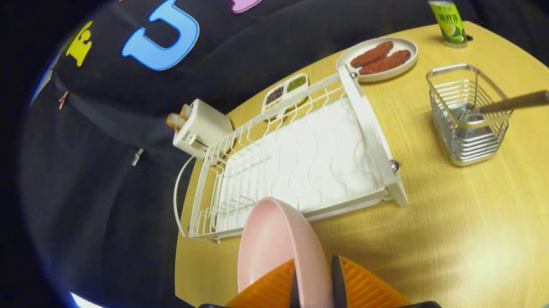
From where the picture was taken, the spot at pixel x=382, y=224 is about twenty-one centimetres away.
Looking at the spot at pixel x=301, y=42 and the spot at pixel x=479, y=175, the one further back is the spot at pixel x=301, y=42.
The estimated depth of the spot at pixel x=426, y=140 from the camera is twenty-three centimetres.
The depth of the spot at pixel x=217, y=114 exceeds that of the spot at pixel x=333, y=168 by thirty-four centimetres.
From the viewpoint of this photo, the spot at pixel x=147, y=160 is ninety-three centimetres away.
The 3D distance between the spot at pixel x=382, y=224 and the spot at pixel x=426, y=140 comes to fifteen centimetres.
